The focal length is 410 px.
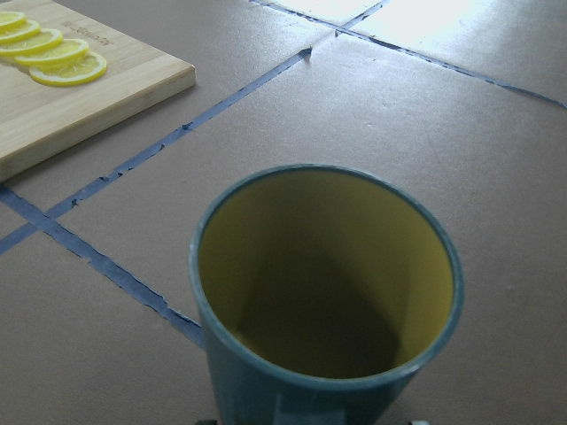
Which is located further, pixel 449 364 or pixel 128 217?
pixel 128 217

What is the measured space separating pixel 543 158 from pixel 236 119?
0.26 m

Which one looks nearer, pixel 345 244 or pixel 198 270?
pixel 198 270

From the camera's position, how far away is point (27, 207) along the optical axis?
25.5cm

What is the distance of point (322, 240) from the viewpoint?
6.88 inches

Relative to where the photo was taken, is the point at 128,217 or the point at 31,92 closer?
the point at 128,217

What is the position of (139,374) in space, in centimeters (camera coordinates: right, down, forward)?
(-6.7, 7.4, 19.0)

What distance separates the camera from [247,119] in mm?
340

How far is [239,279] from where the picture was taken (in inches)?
6.89

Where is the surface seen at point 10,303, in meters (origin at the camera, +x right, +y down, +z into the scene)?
(-0.139, 0.046, 0.209)

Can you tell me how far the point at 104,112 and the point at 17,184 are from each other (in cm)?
8.1

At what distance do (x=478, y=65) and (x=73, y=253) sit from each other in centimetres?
43.8

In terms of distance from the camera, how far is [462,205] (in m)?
0.29

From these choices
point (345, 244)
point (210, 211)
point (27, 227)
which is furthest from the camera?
point (27, 227)

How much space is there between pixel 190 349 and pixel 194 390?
0.065 ft

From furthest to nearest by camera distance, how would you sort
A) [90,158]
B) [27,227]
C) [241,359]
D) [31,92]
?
[31,92]
[90,158]
[27,227]
[241,359]

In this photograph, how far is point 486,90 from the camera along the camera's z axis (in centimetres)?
41.0

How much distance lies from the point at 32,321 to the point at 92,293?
30 mm

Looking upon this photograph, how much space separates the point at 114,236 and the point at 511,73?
1.416 feet

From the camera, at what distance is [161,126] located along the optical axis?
32.5 centimetres

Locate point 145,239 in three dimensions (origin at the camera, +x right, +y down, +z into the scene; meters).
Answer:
(-0.082, 0.015, 0.244)

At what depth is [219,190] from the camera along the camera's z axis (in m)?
0.28

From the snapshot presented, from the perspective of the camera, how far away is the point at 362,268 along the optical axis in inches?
6.89
